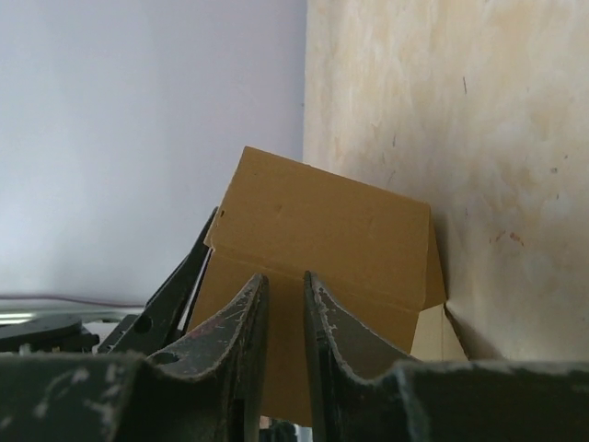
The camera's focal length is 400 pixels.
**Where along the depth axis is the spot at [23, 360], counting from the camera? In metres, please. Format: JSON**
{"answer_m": 0.034}

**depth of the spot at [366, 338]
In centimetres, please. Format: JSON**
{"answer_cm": 8.4}

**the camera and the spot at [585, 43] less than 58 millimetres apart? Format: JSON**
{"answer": false}

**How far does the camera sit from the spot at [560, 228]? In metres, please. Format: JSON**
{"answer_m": 0.118}

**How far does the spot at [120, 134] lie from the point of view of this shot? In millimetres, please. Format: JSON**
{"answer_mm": 785}

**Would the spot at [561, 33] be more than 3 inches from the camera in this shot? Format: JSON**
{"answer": true}

